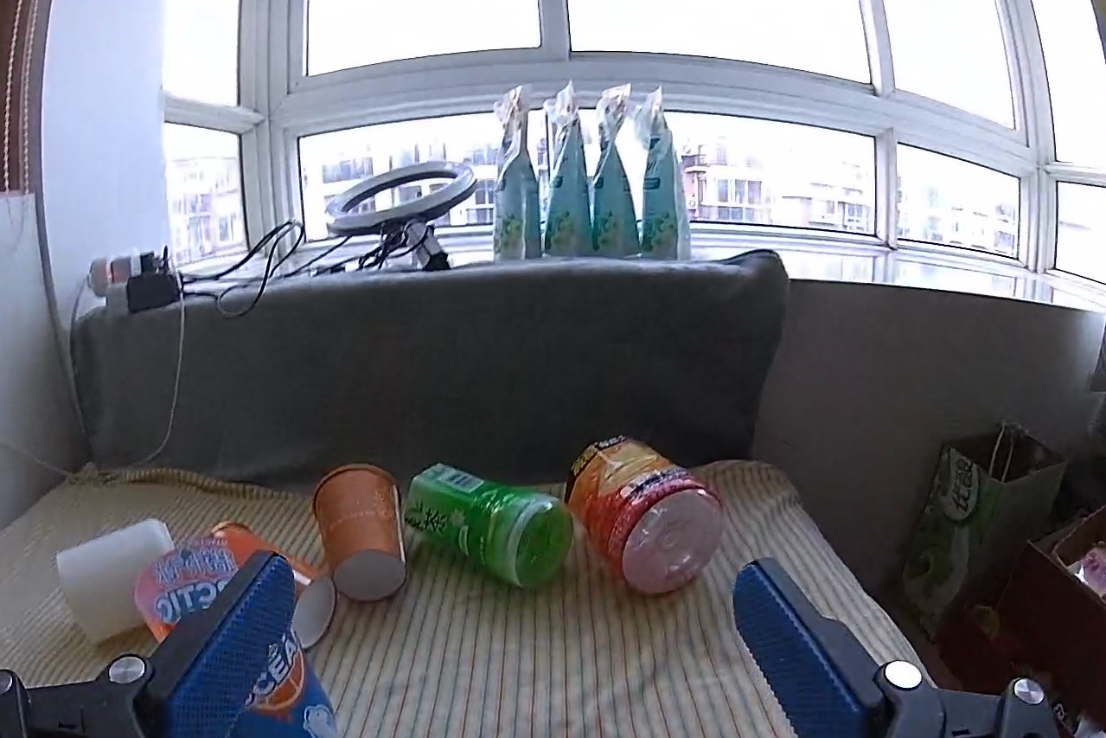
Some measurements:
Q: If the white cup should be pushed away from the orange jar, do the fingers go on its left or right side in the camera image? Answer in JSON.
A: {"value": "right"}
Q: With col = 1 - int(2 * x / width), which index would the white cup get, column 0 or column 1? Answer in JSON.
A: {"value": "column 1"}
